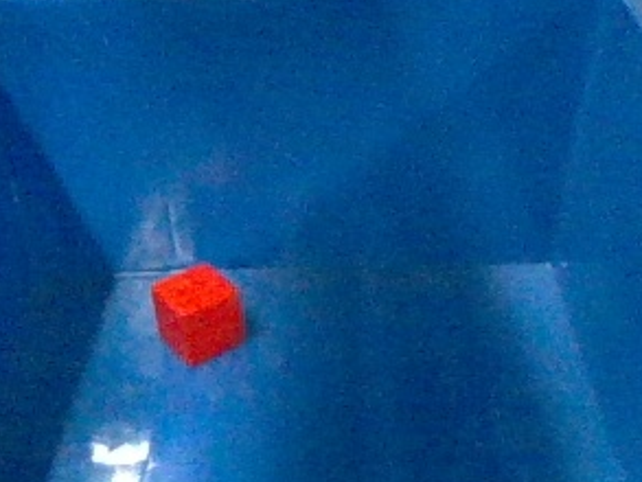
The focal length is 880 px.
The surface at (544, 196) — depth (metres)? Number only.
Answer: 0.510
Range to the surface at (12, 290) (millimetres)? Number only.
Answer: 470
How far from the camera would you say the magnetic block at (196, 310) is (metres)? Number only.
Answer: 0.452
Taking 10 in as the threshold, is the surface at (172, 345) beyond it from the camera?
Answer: Yes
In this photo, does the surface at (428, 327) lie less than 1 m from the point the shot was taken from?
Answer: Yes
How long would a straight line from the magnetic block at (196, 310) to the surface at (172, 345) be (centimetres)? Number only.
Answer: 3.5
